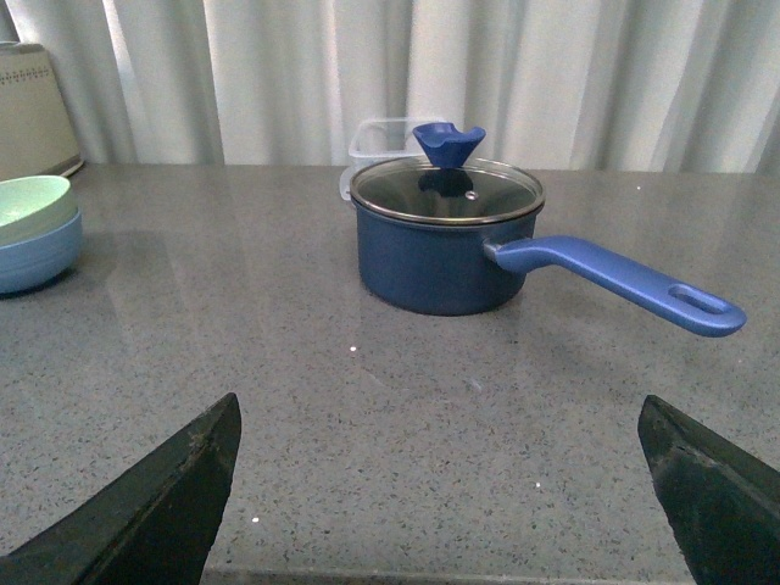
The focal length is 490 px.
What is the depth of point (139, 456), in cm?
28.9
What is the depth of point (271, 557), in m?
0.236
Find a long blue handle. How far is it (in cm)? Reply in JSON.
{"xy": [614, 282], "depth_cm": 27.6}
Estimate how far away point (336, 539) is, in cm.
24.4
